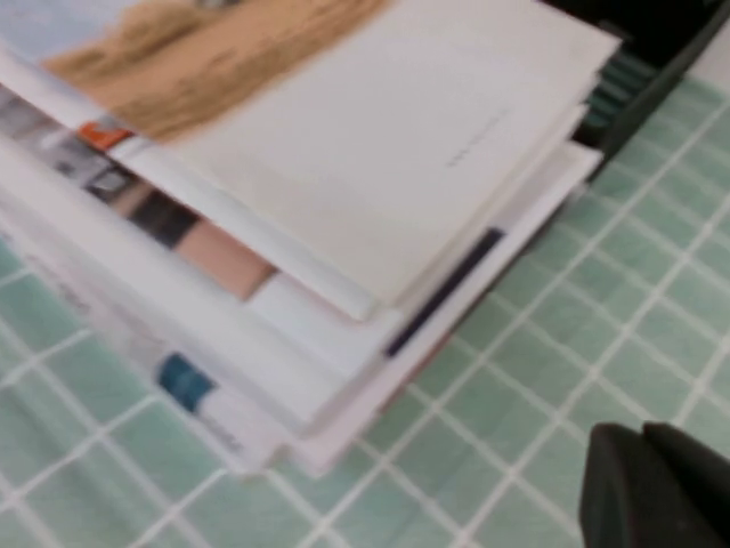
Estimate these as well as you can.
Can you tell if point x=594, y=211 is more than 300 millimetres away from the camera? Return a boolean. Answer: True
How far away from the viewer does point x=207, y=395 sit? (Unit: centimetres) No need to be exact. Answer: 23 centimetres
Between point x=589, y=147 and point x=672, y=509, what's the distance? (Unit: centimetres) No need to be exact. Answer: 28 centimetres
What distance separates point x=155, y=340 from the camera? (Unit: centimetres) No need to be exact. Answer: 24 centimetres
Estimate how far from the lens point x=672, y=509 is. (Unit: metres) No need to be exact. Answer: 0.09 metres
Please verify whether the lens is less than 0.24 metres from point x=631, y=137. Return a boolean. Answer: False
